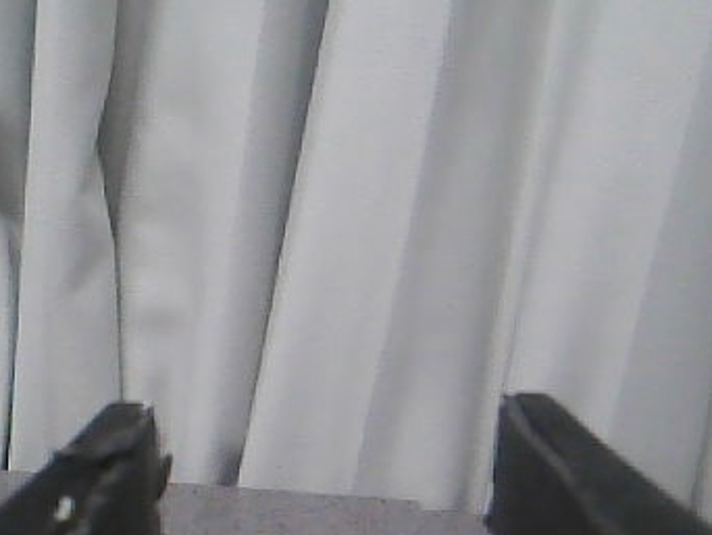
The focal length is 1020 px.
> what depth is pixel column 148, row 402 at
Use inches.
About 28.0 inches.
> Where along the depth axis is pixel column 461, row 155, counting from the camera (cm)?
About 66.9 centimetres.
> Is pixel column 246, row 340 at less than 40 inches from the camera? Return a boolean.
True
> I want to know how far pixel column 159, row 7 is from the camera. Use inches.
About 25.6 inches.
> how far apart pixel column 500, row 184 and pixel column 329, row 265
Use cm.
About 12.9 centimetres.
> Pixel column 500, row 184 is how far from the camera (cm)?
About 69.5 centimetres.
